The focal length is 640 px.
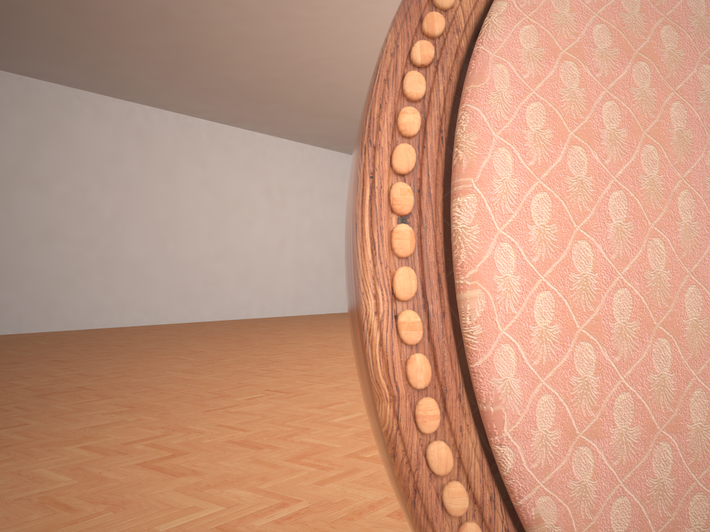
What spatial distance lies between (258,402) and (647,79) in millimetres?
3860

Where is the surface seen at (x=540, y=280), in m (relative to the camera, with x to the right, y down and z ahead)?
(0.06, 0.00, 0.20)

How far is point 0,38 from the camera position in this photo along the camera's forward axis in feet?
27.7

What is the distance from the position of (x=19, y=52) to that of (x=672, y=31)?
10.4 metres

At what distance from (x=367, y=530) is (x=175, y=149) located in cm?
1124

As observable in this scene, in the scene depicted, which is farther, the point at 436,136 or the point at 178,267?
the point at 178,267

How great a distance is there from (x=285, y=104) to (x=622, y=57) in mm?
11894

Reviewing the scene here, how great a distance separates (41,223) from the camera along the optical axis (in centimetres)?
1011

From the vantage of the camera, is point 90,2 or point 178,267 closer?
point 90,2

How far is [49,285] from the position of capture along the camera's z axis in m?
10.2

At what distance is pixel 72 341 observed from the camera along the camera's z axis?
839 centimetres

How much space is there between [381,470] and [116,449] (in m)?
1.21

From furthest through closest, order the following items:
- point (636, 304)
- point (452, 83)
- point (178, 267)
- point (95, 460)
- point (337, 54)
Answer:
1. point (178, 267)
2. point (337, 54)
3. point (95, 460)
4. point (452, 83)
5. point (636, 304)

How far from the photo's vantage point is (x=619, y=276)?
21 centimetres

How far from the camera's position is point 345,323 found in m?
11.5

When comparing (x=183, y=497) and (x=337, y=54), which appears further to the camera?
(x=337, y=54)

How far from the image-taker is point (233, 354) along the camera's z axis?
6.64 meters

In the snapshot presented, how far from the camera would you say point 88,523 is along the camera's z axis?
1937mm

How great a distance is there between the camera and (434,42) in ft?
0.76

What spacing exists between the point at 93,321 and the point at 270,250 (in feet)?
14.2

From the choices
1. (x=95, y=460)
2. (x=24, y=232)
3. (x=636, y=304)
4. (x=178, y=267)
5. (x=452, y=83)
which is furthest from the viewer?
(x=178, y=267)

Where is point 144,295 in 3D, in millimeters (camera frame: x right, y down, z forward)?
(-3809, 527, 11516)

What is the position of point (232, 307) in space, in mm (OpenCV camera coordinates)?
(-2518, 852, 13116)
